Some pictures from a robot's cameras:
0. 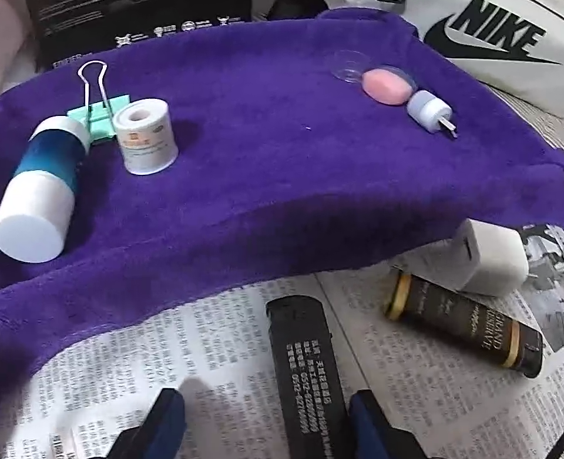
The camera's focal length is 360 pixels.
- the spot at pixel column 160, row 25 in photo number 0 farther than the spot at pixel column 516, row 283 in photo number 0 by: 16.2 cm.
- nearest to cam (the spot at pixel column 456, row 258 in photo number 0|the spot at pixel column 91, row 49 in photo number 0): The spot at pixel column 456, row 258 in photo number 0.
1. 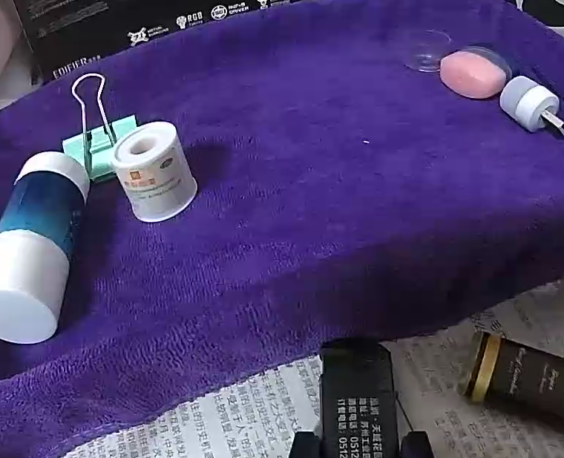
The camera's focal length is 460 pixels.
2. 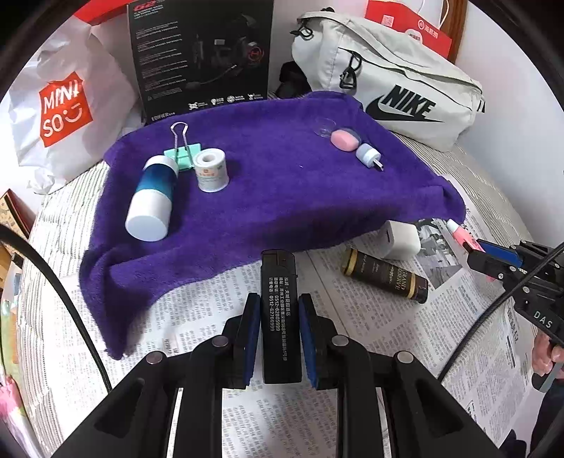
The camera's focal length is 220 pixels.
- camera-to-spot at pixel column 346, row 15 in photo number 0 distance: 28.4 cm.
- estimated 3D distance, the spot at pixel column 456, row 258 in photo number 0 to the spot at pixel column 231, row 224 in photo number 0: 10.4 cm.
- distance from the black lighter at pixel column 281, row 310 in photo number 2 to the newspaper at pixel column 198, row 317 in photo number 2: 6.2 cm.
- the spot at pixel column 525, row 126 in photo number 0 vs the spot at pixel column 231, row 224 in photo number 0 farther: The spot at pixel column 525, row 126 in photo number 0.
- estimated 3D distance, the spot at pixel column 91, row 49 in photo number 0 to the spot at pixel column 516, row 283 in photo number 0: 37.7 cm.
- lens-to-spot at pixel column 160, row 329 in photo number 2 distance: 12.9 cm.
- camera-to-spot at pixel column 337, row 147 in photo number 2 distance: 24.2 cm.
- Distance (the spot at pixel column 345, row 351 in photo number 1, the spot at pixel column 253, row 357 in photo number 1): 2.6 cm.
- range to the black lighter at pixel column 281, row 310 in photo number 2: 11.5 cm.
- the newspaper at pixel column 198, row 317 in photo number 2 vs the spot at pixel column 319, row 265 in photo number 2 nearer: The newspaper at pixel column 198, row 317 in photo number 2.
